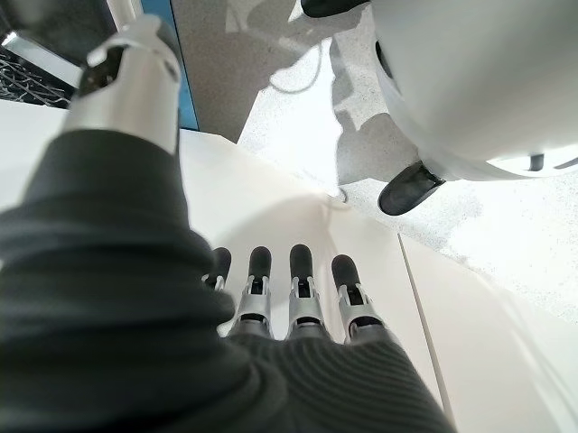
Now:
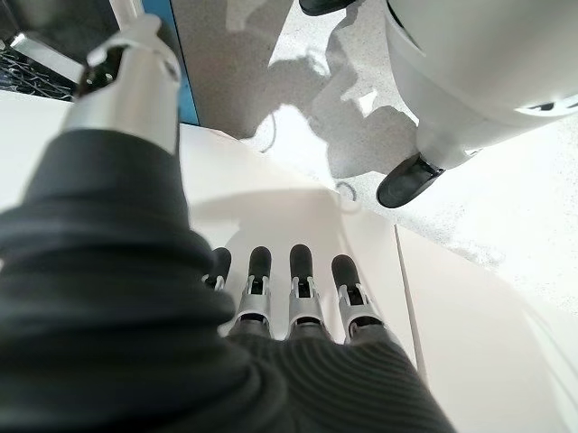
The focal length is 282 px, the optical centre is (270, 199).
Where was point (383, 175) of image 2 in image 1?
[384, 182]
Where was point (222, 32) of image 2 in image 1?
[222, 33]
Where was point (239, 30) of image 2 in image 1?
[239, 32]
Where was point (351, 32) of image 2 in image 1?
[354, 37]
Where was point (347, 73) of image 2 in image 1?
[349, 78]
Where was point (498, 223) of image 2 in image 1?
[499, 232]
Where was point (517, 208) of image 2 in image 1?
[519, 217]
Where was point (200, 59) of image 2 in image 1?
[198, 61]
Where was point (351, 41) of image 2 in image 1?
[354, 45]
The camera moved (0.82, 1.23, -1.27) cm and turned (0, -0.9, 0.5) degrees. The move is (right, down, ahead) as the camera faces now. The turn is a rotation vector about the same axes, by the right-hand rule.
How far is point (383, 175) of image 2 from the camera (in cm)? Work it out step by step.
Same point in image 1: (384, 182)
Lens distortion: small
With the camera's turn undone = (384, 182) rotated by (0, 0.9, -0.5) degrees = (389, 181)
Parallax in x = 389 − 383 = 6 px, too small to triangulate
Estimated depth ≈ 55.1 cm
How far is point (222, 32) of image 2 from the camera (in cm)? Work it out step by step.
Same point in image 1: (222, 33)
Lens distortion: small
With the camera's turn undone = (222, 33) rotated by (0, 0.9, -0.5) degrees = (225, 34)
Parallax in x = 225 − 222 = 3 px, too small to triangulate
Estimated depth ≈ 63.0 cm
